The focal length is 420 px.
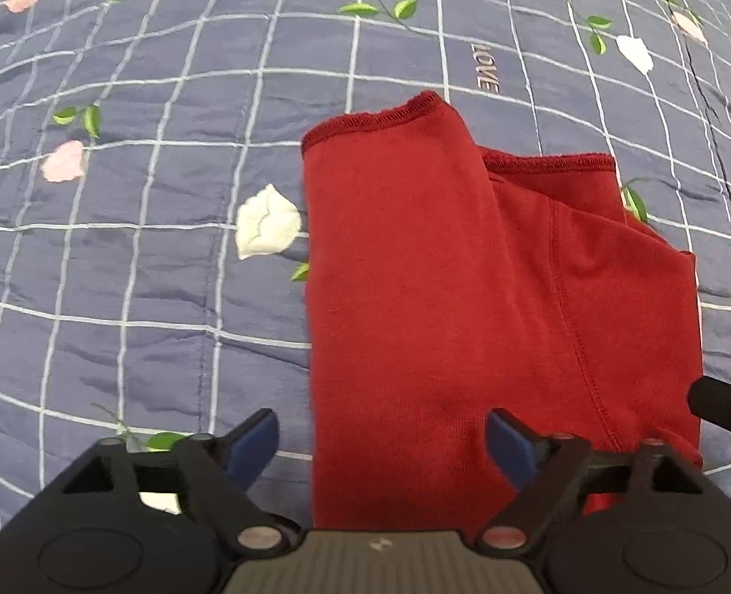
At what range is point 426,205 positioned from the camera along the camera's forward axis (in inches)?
8.20

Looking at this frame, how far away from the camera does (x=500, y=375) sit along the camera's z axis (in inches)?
7.62

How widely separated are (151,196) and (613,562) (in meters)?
0.30

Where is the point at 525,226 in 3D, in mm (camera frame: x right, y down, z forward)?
(92, -42, 227)

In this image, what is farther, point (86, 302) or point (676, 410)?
point (86, 302)

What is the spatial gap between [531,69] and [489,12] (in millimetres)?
73

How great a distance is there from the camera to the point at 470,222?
209 mm

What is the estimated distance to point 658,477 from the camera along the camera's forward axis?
7.5 centimetres

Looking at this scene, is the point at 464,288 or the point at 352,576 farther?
the point at 464,288

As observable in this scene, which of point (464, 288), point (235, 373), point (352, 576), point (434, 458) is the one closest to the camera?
point (352, 576)

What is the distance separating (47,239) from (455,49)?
1.162 ft

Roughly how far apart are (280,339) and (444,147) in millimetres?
143

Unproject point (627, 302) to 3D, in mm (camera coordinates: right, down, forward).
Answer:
(154, 2, 211)

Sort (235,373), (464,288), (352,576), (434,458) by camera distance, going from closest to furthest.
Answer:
(352,576), (434,458), (464,288), (235,373)

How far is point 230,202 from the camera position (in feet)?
0.84

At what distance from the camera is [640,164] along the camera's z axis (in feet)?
0.89

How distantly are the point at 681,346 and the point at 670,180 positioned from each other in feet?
0.53

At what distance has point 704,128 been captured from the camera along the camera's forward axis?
28.5 cm

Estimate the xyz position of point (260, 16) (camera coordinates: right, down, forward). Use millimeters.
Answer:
(-92, -243, 291)

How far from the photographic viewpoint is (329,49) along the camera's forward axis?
28.4cm

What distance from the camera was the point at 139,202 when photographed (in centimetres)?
25.7

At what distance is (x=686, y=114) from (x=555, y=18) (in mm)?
158
